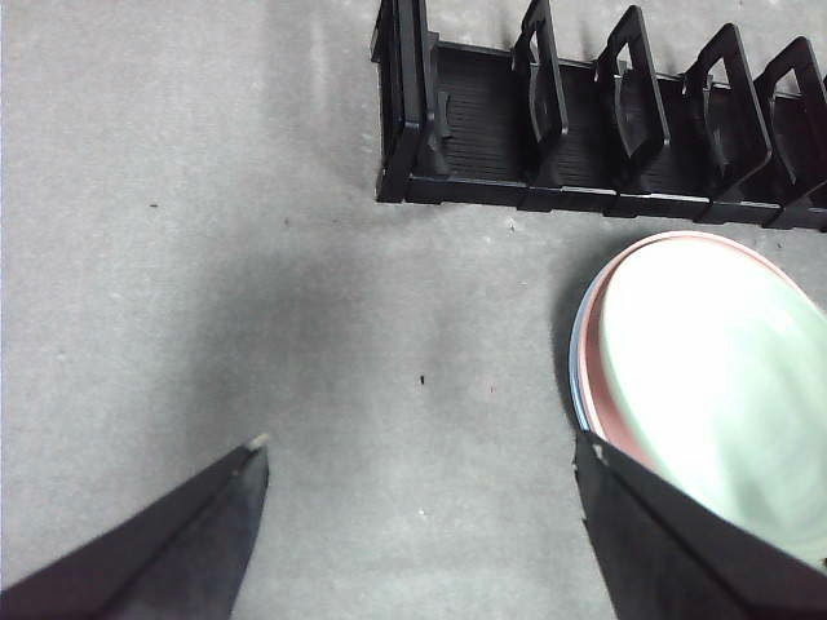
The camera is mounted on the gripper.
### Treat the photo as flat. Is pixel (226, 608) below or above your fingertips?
below

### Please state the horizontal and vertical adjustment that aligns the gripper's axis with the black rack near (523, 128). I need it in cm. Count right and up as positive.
(6.7, 4.7)

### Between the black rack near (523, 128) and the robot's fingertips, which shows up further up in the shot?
the black rack near (523, 128)

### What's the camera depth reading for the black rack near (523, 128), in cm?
40.0

